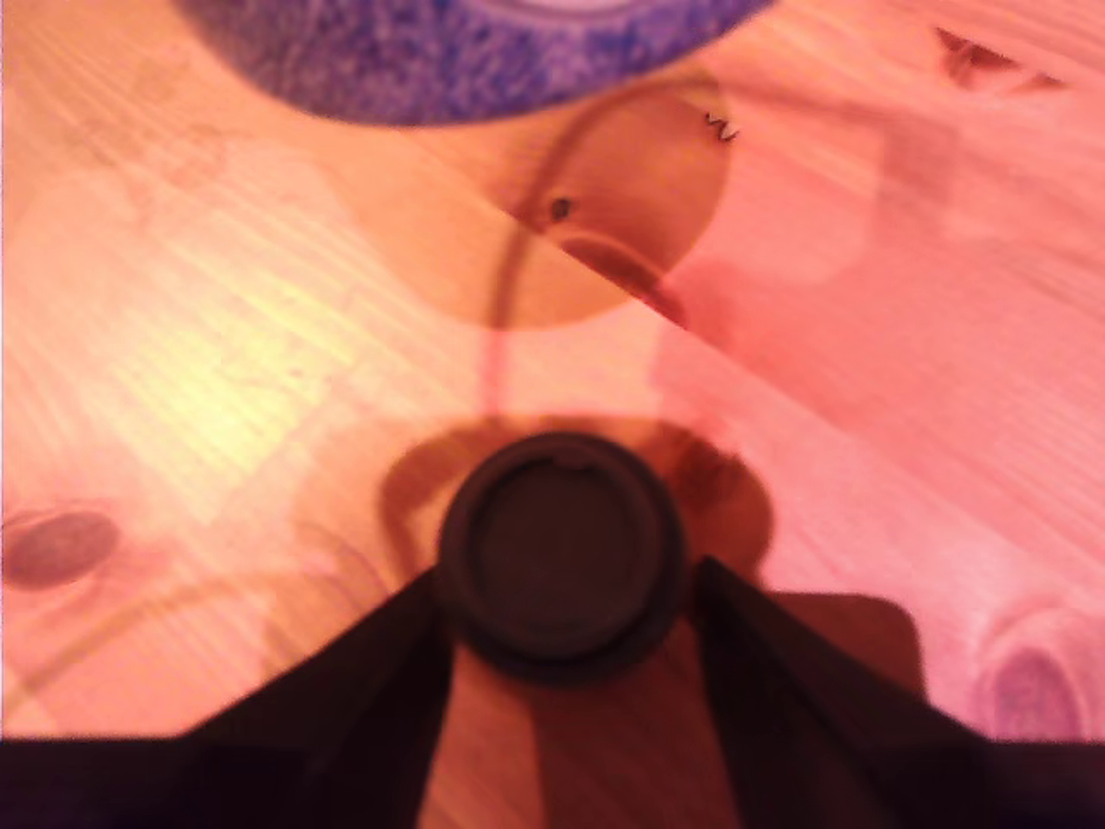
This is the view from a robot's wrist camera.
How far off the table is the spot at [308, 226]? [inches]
0.0 inches

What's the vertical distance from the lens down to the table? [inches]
5.9 inches

